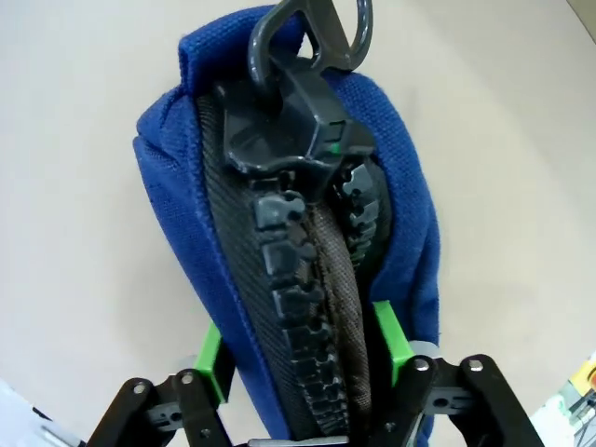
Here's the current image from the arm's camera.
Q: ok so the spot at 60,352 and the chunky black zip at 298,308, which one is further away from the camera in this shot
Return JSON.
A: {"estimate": "spot at 60,352"}
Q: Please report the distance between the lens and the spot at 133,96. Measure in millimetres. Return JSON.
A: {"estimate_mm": 138}
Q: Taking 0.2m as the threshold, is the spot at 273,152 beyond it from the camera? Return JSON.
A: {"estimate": false}
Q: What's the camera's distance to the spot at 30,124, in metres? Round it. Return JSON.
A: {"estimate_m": 0.14}
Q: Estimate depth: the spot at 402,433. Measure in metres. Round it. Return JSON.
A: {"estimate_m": 0.07}
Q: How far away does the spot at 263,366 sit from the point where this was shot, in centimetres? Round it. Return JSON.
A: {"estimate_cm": 8}
